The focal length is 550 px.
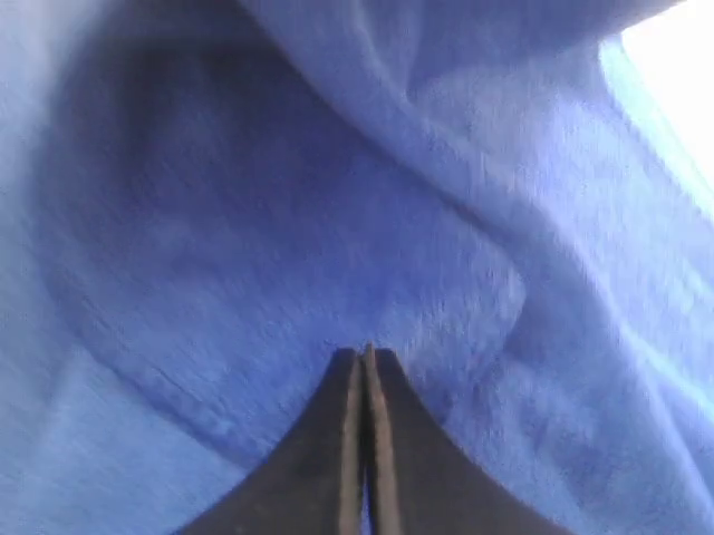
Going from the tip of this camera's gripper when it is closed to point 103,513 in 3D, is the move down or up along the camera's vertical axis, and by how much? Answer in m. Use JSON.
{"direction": "down", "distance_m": 0.027}

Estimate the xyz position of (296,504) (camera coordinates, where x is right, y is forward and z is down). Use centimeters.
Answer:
(-0.7, 6.4, 3.0)

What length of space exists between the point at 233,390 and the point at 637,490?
0.121 metres

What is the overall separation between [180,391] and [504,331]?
9.3 cm

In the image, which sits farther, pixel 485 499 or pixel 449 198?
pixel 449 198

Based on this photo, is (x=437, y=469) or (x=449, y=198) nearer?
(x=437, y=469)

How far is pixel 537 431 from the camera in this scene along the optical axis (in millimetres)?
161

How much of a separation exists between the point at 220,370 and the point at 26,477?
0.045 metres

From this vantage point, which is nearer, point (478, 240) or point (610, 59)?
point (478, 240)

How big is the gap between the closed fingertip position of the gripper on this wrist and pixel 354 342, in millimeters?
28

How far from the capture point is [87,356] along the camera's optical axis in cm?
13.2

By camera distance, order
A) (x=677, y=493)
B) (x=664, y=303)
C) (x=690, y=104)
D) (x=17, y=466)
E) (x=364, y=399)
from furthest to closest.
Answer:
(x=690, y=104) → (x=664, y=303) → (x=677, y=493) → (x=17, y=466) → (x=364, y=399)

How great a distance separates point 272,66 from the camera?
163 millimetres

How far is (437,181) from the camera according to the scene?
0.165m

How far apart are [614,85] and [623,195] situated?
5.0 cm

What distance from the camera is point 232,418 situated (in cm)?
13.5

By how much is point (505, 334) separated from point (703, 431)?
75 millimetres

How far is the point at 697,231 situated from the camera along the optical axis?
22.1cm

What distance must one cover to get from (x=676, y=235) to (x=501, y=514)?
0.629ft

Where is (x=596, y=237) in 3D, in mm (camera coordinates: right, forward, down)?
(88, 201, -2)

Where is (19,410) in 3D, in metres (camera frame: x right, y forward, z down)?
(-0.074, 0.123, 0.037)

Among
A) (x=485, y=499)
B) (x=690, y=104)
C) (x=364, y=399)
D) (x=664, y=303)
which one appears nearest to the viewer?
(x=485, y=499)

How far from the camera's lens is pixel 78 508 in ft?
0.393

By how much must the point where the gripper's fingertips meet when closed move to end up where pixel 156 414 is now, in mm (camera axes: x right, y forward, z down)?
(-49, 12, 9)

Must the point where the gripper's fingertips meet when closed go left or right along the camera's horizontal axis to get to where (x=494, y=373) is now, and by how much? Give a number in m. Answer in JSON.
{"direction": "right", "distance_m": 0.039}

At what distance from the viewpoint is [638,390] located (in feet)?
0.544

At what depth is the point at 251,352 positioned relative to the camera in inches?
5.53
